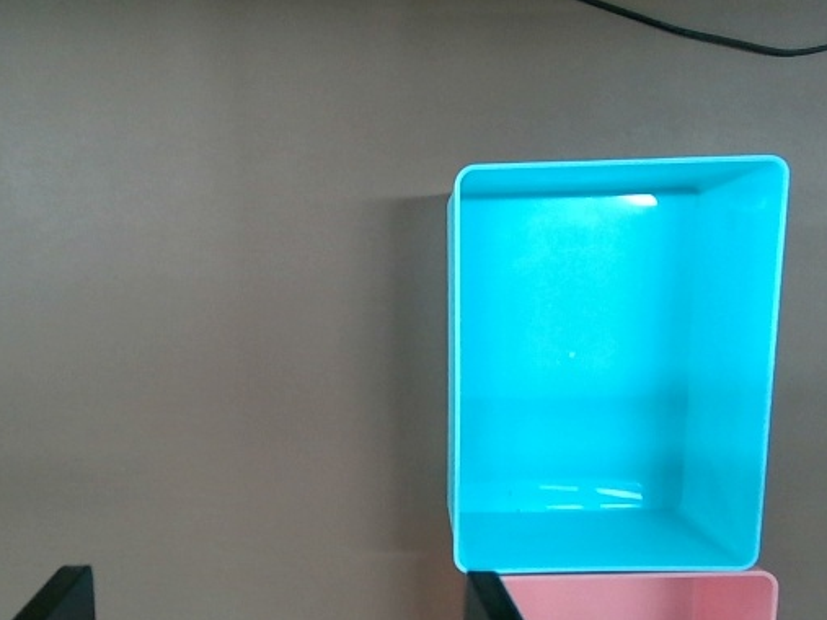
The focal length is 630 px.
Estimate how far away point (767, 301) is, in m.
0.47
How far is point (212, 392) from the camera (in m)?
0.59
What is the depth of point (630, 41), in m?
0.54
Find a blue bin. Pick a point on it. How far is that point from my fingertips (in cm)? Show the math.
Where the fingertips would meet: pixel (285, 585), depth ≈ 16.4 cm
Blue bin: pixel (614, 286), depth ≈ 56.5 cm
Ahead = object depth - fingertip depth = 56.5 - 16.4 = 40.1 cm
Right of the fingertips ≈ 26.9 cm
Down from the fingertips ≈ -12.2 cm
Total distance = √(ahead² + right² + down²) = √(40.1² + 26.9² + (-12.2)²) = 49.8 cm
